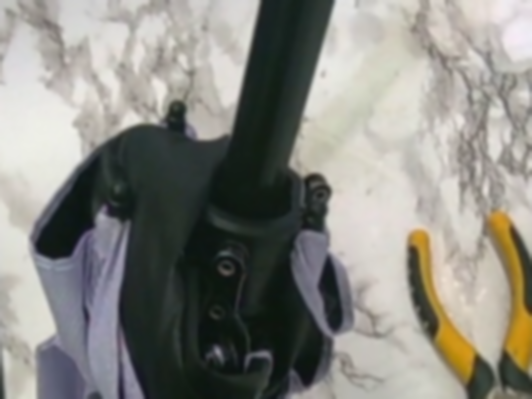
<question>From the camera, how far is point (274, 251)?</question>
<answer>11.8cm</answer>
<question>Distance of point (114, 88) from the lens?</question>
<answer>53.6cm</answer>
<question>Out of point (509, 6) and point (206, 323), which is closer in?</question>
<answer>point (206, 323)</answer>
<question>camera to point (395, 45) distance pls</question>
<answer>48.4cm</answer>
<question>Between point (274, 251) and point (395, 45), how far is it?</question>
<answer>38.6cm</answer>
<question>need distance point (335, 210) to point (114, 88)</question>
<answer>19.0cm</answer>
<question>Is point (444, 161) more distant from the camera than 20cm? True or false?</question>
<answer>true</answer>
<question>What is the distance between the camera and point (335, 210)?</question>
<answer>44.1cm</answer>
